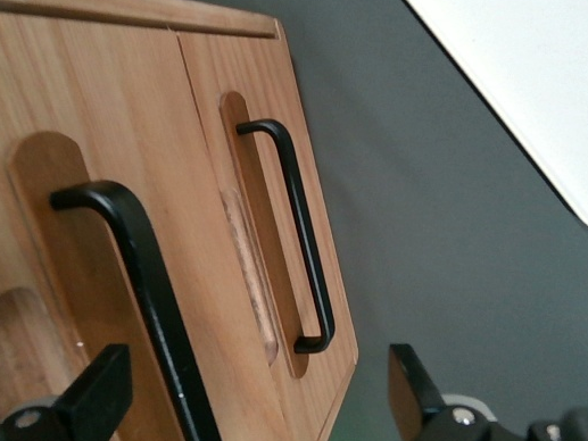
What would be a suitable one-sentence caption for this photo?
A gripper approaches a wooden cabinet with two black bar handles.
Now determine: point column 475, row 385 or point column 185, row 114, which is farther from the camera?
point column 475, row 385
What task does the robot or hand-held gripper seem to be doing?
It seems to be reaching for a cabinet handle to open or close a door.
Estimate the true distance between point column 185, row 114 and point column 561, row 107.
270 mm
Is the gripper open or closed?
The gripper is open, with a wide gap between its two fingers.
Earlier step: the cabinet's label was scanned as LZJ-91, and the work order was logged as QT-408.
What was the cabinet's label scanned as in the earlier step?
LZJ-91
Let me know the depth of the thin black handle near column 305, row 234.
290 mm
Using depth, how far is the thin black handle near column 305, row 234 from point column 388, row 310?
186 mm
